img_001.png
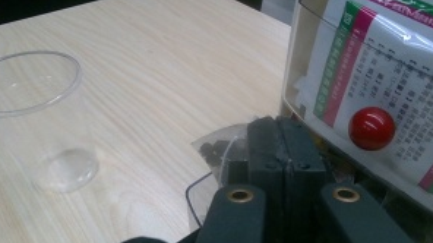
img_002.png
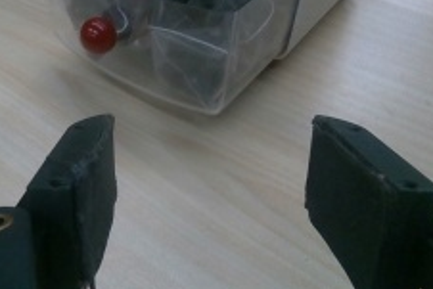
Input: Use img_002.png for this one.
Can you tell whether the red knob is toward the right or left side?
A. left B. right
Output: A
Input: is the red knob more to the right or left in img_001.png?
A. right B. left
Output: A
